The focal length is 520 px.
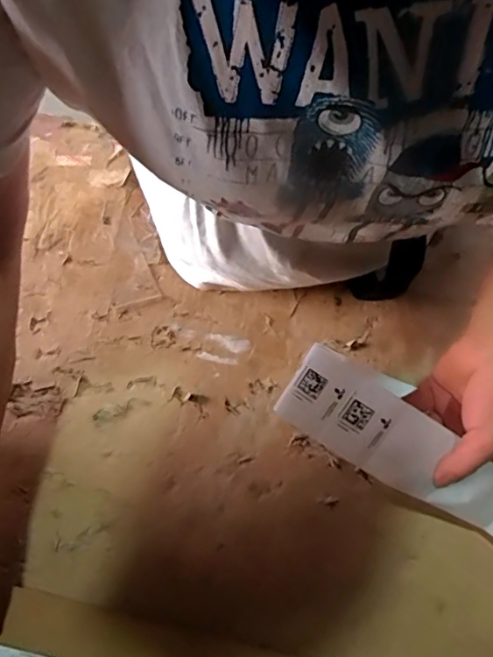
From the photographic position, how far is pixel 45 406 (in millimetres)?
488

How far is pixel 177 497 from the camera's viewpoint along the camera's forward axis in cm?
45.8

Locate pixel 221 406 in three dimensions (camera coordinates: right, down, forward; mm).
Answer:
(-23, 73, 483)

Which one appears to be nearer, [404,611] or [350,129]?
[350,129]

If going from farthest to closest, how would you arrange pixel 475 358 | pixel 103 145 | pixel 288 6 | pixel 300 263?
pixel 103 145 > pixel 300 263 > pixel 475 358 > pixel 288 6

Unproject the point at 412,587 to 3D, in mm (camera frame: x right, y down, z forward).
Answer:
(140, 218, 434)

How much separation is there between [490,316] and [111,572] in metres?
0.36

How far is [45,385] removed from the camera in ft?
1.62

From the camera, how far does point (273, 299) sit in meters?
0.52

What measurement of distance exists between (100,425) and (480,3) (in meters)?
0.42

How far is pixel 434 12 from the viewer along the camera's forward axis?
7.43 inches

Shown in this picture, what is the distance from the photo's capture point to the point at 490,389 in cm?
35.7

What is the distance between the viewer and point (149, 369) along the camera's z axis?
19.58 inches

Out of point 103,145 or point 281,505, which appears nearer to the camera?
point 281,505

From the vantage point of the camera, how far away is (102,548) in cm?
44.4

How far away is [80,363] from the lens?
498 millimetres

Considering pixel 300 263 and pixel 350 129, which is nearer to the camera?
pixel 350 129

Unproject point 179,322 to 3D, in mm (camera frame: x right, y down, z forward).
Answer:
(-66, -5, 514)

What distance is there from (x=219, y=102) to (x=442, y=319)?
37.7 cm

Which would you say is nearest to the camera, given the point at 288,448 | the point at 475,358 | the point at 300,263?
the point at 475,358

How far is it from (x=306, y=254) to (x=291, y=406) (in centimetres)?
12.3

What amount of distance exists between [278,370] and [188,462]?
0.12m

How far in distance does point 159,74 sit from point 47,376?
0.36 meters
